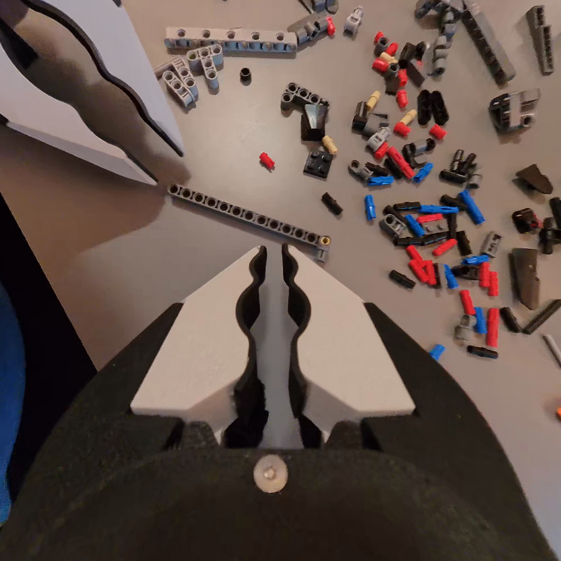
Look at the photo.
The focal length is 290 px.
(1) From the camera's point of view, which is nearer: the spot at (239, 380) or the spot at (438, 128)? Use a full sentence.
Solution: In this photo, of the spot at (239, 380) and the spot at (438, 128), the one closer to the camera is the spot at (239, 380).
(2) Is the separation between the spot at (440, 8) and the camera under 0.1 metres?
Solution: Nope.
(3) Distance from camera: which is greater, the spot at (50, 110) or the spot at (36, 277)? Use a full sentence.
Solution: Of the spot at (50, 110) and the spot at (36, 277), the camera is farther from the spot at (36, 277).
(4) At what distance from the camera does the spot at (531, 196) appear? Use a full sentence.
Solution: In camera coordinates, the spot at (531, 196) has a depth of 0.194 metres.
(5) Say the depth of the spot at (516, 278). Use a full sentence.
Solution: As far as I can tell, the spot at (516, 278) is 0.187 metres from the camera.
